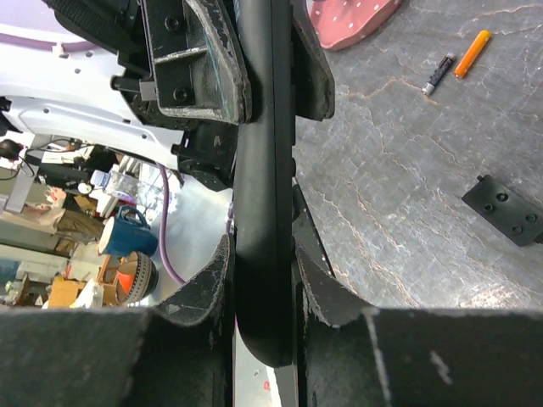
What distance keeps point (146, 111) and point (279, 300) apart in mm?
244

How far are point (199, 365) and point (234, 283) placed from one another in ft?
0.19

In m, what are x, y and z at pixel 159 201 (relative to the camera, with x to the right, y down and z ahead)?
(-0.267, -0.006, 0.798)

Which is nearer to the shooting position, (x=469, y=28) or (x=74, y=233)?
(x=469, y=28)

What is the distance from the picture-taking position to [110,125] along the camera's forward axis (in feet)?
1.23

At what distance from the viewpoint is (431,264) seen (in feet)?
0.90

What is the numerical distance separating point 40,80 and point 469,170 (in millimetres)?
402

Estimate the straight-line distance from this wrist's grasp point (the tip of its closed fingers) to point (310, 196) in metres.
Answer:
0.28

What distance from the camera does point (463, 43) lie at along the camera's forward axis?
320 mm

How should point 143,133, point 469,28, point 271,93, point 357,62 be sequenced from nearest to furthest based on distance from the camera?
point 271,93
point 469,28
point 143,133
point 357,62

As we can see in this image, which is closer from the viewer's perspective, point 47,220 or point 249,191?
point 249,191

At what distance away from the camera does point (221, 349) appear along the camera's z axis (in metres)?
0.08

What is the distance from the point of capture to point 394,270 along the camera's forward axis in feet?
0.98

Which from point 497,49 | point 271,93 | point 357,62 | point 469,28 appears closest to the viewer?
point 271,93

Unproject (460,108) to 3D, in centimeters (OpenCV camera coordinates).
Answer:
(17.4, -8.7, 30.0)

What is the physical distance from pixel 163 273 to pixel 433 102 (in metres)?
0.60

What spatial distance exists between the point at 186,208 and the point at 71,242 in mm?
5074

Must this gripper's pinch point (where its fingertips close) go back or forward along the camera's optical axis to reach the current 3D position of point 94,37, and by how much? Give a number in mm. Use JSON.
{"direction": "forward", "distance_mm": 72}

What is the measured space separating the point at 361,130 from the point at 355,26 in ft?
0.55

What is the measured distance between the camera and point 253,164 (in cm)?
11.0

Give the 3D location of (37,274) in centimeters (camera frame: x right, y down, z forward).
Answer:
(-326.2, 98.8, 460.7)

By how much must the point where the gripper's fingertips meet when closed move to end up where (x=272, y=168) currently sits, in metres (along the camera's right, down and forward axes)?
(0.003, -0.030, -0.041)

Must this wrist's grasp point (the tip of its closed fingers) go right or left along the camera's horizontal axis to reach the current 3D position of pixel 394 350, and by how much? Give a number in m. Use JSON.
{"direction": "right", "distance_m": 0.016}

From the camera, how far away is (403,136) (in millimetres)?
340

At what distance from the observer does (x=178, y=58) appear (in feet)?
0.48

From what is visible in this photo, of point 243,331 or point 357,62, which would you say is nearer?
point 243,331

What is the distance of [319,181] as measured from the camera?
0.42m
